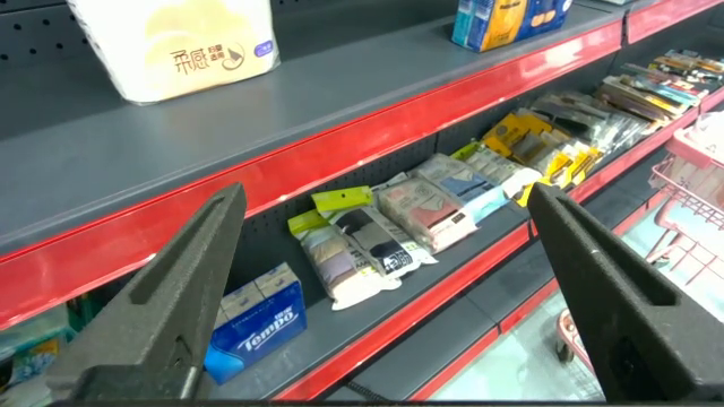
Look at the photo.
Input: What's the z-distance of the point at <148, 63> from the camera?
(A) 2702 millimeters
(B) 665 millimeters
(C) 1340 millimeters
(D) 330 millimeters
Output: (D)
Input: Tell me the distance between the camera and the point at <82, 59>.
(A) 265 millimeters
(B) 427 millimeters
(C) 165 millimeters
(D) 687 millimeters
Output: (B)
Input: Can you tell how far the point at <365, 320> is from the camera?
(A) 639 millimeters
(B) 381 millimeters
Output: (A)
Input: camera to the point at <196, 152> distance pls
(A) 638 millimeters
(B) 297 millimeters
Output: (B)
Input: Range to the point at <290, 167>?
(A) 164 millimeters
(B) 308 millimeters
(C) 88 millimeters
Output: (B)
Input: Is the point at <149, 120> farther from the camera than the point at <456, 224>, or is it the other way around?
(A) the point at <149, 120>
(B) the point at <456, 224>
Output: (B)
